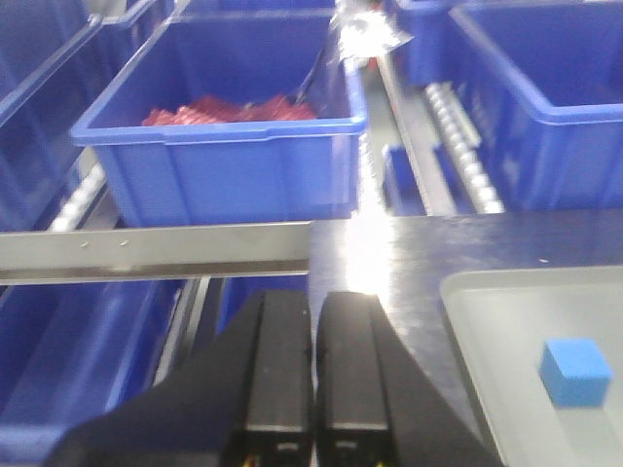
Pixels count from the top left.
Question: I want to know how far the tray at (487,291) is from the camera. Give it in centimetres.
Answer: 48.8

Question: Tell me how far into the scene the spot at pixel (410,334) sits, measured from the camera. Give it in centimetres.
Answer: 45.1

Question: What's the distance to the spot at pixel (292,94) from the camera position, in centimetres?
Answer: 97.2

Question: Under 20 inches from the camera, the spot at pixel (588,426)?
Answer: Yes

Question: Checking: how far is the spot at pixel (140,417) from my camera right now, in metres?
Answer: 0.066

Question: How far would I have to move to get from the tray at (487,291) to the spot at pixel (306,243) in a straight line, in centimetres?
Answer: 26.7

